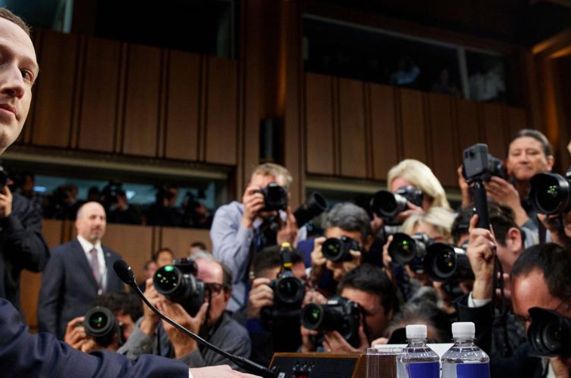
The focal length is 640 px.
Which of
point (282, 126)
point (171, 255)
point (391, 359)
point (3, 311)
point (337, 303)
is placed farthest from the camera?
point (282, 126)

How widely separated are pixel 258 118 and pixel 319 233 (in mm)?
2020

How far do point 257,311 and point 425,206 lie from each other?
1.06m

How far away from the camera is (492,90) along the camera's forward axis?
686 centimetres

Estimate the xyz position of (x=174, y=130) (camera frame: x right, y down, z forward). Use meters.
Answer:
(-0.93, -0.49, 5.30)

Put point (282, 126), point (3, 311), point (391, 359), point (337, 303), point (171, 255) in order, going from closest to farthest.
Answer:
point (3, 311), point (391, 359), point (337, 303), point (171, 255), point (282, 126)

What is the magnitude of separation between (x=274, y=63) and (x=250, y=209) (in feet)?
10.9

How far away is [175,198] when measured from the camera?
214 inches

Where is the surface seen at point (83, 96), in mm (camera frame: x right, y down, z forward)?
(-1620, -745, 5046)

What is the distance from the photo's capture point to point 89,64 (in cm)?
511

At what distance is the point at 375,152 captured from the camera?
601 centimetres

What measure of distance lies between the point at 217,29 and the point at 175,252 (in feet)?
7.17

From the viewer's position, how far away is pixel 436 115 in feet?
21.0

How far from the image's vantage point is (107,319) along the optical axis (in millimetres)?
2248

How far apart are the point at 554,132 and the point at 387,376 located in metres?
6.48

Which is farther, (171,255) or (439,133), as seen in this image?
(439,133)

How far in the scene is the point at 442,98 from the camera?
21.2 feet

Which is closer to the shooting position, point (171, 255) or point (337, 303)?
point (337, 303)

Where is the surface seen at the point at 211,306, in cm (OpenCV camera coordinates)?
(-26, 41, 223)

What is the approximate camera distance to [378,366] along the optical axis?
3.17ft

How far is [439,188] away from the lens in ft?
10.3

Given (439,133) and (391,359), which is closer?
(391,359)

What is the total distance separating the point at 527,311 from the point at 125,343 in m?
1.36
